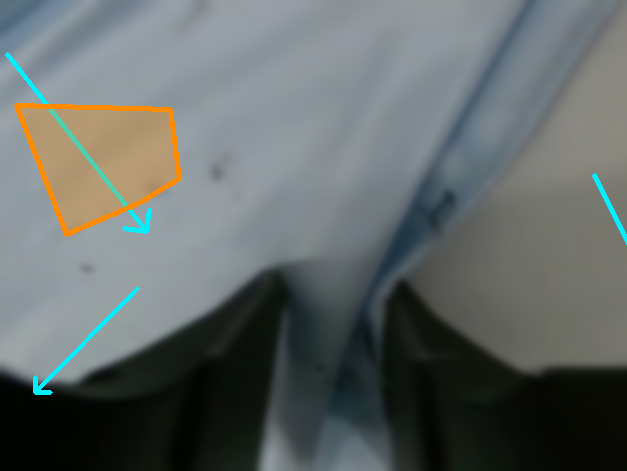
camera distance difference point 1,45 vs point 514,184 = 62 mm
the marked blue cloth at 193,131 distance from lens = 173 mm
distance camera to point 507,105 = 138 mm
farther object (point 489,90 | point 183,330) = Point 489,90
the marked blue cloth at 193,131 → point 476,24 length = 95 mm
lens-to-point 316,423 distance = 152 mm
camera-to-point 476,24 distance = 139 mm
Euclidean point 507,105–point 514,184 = 22 mm
